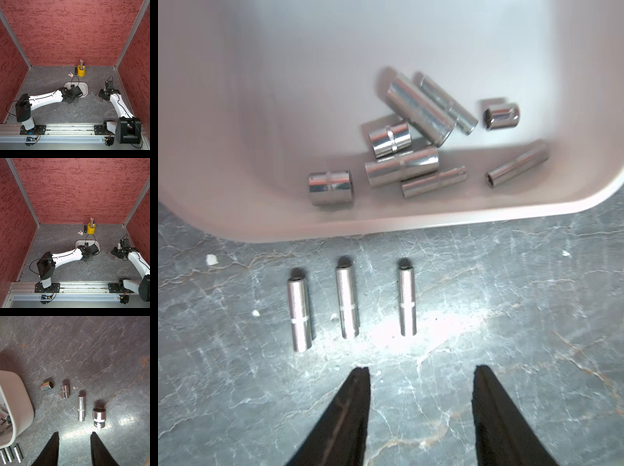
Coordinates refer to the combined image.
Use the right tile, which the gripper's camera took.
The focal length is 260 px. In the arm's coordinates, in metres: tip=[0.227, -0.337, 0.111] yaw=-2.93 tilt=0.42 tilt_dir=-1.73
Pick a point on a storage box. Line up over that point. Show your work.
Storage box: pixel (191, 121)
Going straight down, the gripper lands at: (399, 296)
Gap right in the image ≈ -0.103 m
Gap up in the image ≈ 0.098 m
Image right, in the arm's axes = (cos(yaw), sin(yaw)) = (cos(-2.93), sin(-2.93)) = (-0.978, -0.210)
Image up, in the arm's axes = (-sin(yaw), cos(yaw)) = (0.210, -0.978)
Move = gap right × image right + gap up × image up = -0.103 × (-0.978, -0.210) + 0.098 × (0.210, -0.978) = (0.121, -0.074) m
New position = tip + move = (0.227, -0.337) + (0.121, -0.074) = (0.348, -0.411) m
Length of the move = √(0.121² + (-0.074)²) = 0.142 m
Lined up already (within 0.02 m)? 0.142 ≥ 0.02, so no
